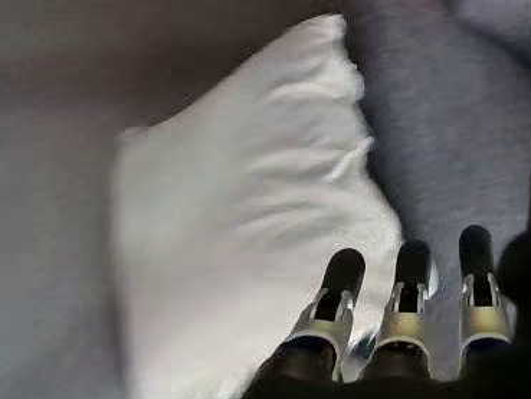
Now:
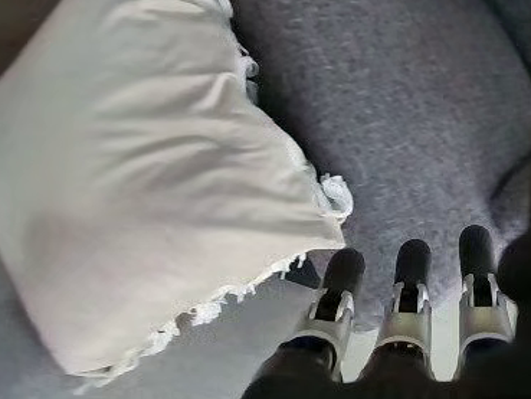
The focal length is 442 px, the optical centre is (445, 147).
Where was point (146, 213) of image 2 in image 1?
[265, 264]
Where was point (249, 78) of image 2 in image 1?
[370, 155]
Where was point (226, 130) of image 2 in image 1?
[345, 200]
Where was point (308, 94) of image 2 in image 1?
[412, 177]
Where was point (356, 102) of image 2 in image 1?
[450, 190]
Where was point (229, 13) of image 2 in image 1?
[357, 99]
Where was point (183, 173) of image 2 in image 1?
[303, 233]
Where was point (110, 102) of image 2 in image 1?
[257, 163]
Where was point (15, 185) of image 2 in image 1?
[157, 218]
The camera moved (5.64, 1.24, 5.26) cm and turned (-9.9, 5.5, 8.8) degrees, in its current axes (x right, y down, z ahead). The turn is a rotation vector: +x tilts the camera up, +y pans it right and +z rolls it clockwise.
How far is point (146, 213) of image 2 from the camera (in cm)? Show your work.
Match in image 1: (265, 264)
Lens distortion: small
Without the rotation = (265, 264) rotated by (9.9, -5.5, -8.8) degrees = (236, 218)
Shift in x = 236 - 146 = 90 px
Pixels from centre = 236 - 445 = -209 px
Depth = (focal length · move right - pixels from centre · move ahead) / shift = (442 · 5.64 - (-209) · 5.26) / 90 = (2492.88 - (-1099.34)) / 90 = 3592.22 / 90 = 39.9 cm
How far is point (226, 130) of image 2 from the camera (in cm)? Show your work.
Match in image 1: (345, 200)
Lens distortion: small
Without the rotation = (345, 200) rotated by (9.9, -5.5, -8.8) degrees = (304, 142)
Shift in x = 304 - 226 = 78 px
Pixels from centre = 304 - 445 = -141 px
Depth = (focal length · move right - pixels from centre · move ahead) / shift = (442 · 5.64 - (-141) · 5.26) / 78 = (2492.88 - (-741.66)) / 78 = 3234.54 / 78 = 41.5 cm
